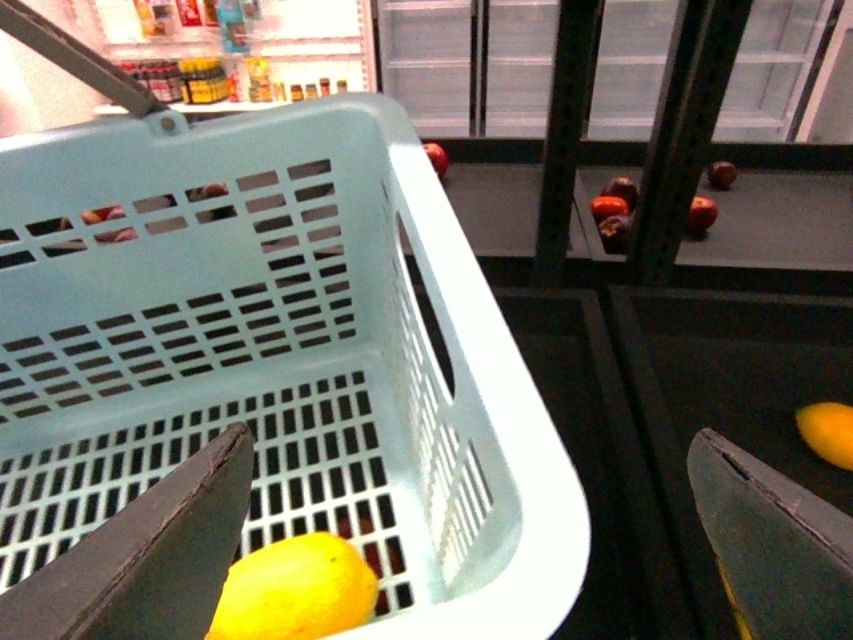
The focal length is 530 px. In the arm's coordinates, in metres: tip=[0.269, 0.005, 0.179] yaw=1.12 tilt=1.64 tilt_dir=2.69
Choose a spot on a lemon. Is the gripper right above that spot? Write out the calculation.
Lemon: at (307, 587)
Where the gripper would land: (467, 624)
Error right in the image ~ -0.068 m
Error up in the image ~ 0.086 m
Image right, in the arm's axes = (cos(yaw), sin(yaw)) = (cos(1.12), sin(1.12)) = (0.436, 0.900)
Image up, in the arm's axes = (-sin(yaw), cos(yaw)) = (-0.900, 0.436)
Move = error right * image right + error up * image up = -0.068 * (0.436, 0.900) + 0.086 * (-0.900, 0.436) = (-0.107, -0.024) m
Target = tip + move = (0.269, 0.005) + (-0.107, -0.024) = (0.162, -0.019) m
Distance to move = sqrt((-0.107)**2 + (-0.024)**2) = 0.110 m
Lined up (within 0.02 m)? 0.110 >= 0.02, so no
